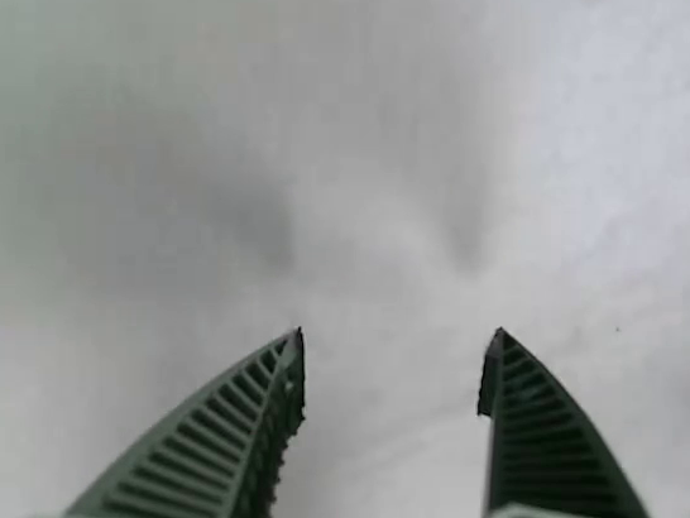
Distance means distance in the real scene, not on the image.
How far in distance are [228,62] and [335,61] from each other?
0.02 m

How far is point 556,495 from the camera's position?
0.09 metres

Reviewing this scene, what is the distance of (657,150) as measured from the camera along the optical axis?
128mm

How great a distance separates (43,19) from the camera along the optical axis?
0.360ft

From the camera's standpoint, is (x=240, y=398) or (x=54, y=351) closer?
(x=240, y=398)

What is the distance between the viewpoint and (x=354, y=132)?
0.400 ft

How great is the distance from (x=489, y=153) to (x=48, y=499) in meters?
0.15

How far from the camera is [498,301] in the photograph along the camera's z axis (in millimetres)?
140

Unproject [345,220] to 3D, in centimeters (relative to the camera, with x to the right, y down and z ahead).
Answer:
(0.0, -0.9, 13.0)

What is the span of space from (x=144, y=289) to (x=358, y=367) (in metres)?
0.06

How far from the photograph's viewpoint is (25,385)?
0.14 meters

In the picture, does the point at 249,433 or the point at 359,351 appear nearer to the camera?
the point at 249,433

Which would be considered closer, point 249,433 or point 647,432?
point 249,433

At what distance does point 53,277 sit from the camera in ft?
0.44

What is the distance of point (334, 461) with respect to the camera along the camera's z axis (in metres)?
0.16

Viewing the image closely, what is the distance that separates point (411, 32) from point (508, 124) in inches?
1.13

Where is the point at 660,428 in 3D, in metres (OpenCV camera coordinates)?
(0.084, 0.045, 0.159)

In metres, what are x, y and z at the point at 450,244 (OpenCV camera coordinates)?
(0.024, -0.003, 0.134)

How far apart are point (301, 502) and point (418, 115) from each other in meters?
0.11

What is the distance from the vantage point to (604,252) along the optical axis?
0.447ft

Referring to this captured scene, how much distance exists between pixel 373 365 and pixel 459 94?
0.07 meters
